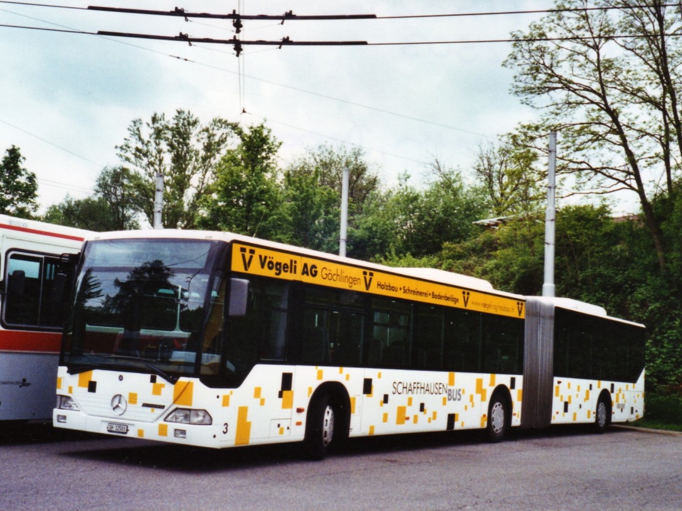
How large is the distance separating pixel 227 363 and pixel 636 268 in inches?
896

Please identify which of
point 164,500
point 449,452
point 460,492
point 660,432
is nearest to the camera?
point 164,500

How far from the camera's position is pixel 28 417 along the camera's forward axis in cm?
1185

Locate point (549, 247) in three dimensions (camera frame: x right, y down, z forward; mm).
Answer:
(5575, -220, 22514)

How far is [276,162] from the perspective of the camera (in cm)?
4507

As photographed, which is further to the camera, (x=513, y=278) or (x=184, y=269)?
(x=513, y=278)

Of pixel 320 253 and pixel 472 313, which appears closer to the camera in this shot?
pixel 320 253

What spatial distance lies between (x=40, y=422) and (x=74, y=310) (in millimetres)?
5299

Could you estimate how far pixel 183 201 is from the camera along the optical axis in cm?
5829

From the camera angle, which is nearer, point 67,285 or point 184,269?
point 184,269

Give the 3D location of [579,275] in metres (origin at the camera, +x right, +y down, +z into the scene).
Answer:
(9.02, 0.74, 31.81)

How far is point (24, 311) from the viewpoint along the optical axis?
11824 millimetres

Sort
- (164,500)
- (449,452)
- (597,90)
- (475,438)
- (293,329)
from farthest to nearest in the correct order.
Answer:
(597,90)
(475,438)
(449,452)
(293,329)
(164,500)

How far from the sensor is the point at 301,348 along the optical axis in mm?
11504

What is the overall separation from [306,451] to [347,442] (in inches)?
136

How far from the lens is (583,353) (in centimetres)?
2038

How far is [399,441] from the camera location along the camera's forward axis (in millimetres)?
15947

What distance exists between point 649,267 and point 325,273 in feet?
66.8

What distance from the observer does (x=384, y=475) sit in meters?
10.7

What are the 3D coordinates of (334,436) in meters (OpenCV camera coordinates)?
(-0.09, 2.64, 12.23)

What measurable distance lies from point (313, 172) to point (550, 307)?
3535 cm

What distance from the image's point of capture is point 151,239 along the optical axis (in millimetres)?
10614

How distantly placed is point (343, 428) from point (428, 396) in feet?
8.69
